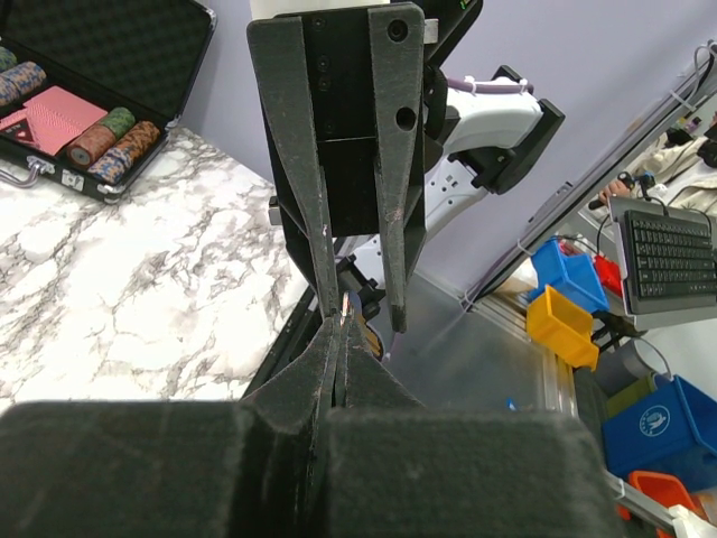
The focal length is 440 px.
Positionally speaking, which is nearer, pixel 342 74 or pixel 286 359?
pixel 342 74

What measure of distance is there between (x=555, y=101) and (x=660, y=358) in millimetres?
2488

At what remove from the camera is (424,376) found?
0.757 m

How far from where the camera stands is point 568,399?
92.2cm

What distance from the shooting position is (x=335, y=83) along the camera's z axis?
7.29 inches

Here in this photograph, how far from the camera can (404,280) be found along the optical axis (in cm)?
16.6

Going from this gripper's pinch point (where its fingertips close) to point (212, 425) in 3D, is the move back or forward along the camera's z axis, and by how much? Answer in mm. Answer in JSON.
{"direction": "back", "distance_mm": 116}

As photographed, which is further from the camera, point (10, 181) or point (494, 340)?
point (494, 340)

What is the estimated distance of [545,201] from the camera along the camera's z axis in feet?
2.655

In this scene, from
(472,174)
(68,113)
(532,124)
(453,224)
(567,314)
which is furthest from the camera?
(567,314)

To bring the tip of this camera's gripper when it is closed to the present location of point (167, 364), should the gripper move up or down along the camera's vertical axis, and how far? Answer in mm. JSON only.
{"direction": "down", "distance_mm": 95}

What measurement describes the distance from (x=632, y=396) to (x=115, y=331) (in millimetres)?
2651

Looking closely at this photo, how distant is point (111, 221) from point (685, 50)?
874 millimetres

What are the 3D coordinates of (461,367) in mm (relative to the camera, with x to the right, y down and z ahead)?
(186, 173, 819)

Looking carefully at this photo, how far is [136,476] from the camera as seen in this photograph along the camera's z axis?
0.030 metres

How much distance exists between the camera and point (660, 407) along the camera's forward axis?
6.755 ft

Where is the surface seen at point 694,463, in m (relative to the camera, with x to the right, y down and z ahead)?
(1.397, 0.794, 1.823)

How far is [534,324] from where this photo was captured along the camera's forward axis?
3.273 ft

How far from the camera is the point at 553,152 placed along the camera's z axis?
757 mm

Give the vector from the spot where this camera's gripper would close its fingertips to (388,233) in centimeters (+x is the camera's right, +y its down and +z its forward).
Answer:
(1.6, -3.4, 1.5)

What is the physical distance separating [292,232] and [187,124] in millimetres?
814

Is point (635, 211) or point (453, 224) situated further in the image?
point (453, 224)

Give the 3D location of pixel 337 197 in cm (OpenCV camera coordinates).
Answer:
(-1.2, -3.7, 21.4)

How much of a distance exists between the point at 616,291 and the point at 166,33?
1.381m

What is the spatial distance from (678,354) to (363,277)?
106.86 inches

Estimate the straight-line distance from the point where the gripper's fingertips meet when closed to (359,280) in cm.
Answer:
45.8

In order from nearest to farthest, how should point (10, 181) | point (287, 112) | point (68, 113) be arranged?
point (287, 112), point (10, 181), point (68, 113)
